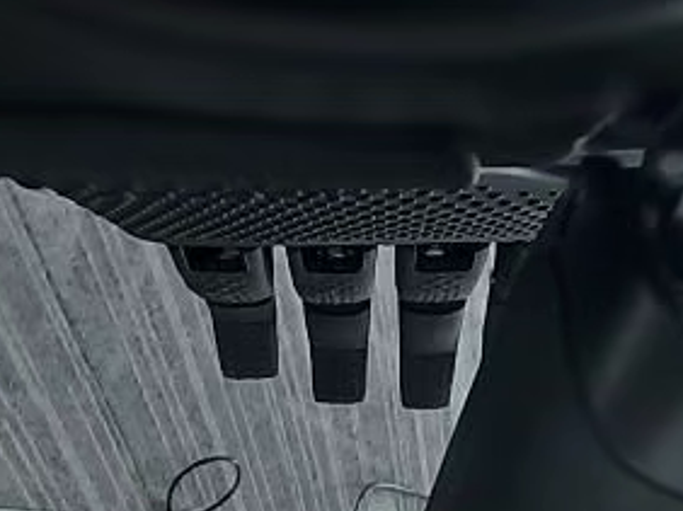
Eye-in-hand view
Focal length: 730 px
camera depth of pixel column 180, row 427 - 35 inches
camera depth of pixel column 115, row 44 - 2 inches
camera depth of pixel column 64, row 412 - 31 inches
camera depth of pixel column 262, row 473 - 39 inches
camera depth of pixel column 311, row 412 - 40 inches
